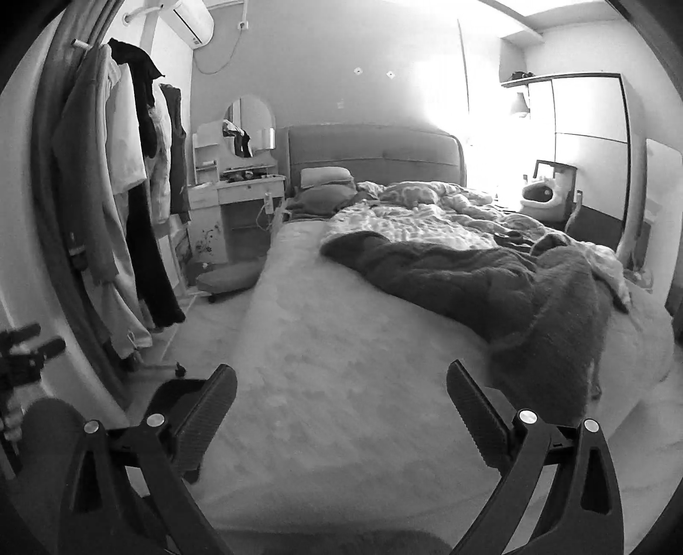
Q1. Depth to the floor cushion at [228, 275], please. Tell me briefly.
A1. 1.55 m, roughly.

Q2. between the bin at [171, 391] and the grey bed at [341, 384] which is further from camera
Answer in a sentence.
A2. The farther one is the bin.

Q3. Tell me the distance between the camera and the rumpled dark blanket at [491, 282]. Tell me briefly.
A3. Looks like 0.40 m.

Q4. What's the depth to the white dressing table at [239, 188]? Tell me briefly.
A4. 1.64 m, roughly.

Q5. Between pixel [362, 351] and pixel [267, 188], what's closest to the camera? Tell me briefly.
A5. Pixel [362, 351], by the look of it.

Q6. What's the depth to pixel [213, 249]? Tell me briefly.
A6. Roughly 1.78 m from the viewpoint.

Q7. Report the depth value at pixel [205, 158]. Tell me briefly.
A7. Estimated at 1.69 m.

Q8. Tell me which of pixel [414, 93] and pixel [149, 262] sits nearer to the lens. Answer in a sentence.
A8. Pixel [149, 262] is the nearer one.

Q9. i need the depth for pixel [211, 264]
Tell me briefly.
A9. Close to 1.80 m.

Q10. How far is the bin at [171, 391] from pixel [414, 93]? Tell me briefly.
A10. Approximately 2.56 m.

